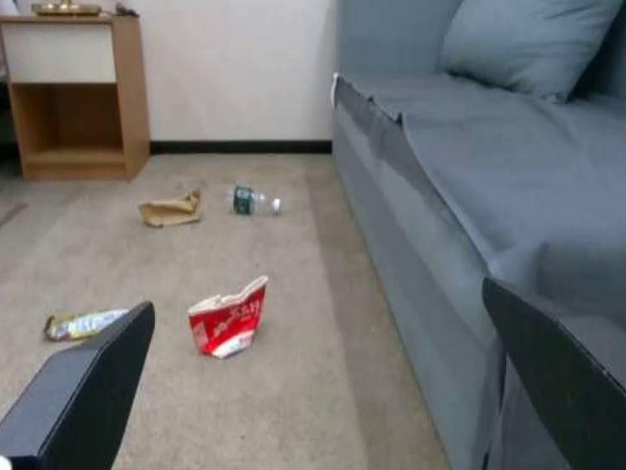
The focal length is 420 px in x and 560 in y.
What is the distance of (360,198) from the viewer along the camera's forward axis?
1143 mm

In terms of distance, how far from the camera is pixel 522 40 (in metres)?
1.14

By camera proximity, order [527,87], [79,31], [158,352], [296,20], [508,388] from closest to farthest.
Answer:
[508,388]
[158,352]
[527,87]
[79,31]
[296,20]

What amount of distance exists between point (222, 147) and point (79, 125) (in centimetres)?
60.3

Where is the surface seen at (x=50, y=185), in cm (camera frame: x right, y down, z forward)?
(-96.0, -13.8, 146.3)

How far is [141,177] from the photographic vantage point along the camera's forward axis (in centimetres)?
156.3

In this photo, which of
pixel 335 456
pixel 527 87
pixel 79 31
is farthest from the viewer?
pixel 79 31

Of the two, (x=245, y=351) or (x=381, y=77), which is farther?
(x=381, y=77)

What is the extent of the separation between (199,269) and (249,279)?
0.436 feet

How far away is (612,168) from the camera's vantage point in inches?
23.64

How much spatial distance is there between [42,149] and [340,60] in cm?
119.5

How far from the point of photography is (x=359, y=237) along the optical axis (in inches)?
47.30

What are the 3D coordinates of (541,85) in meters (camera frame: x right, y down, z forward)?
(0.570, -0.280, 1.083)

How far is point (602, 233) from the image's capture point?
41.8 cm

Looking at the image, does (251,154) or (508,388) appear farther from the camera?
(251,154)

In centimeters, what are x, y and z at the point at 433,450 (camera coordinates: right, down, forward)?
(17.6, 23.6, 61.2)

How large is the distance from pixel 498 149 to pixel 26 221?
1275 mm

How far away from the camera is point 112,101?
168.6 cm

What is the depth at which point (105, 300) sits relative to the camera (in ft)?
2.92

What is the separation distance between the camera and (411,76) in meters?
1.36

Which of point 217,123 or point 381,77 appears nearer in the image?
point 381,77

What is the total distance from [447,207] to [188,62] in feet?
4.86

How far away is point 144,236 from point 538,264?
1.03 m
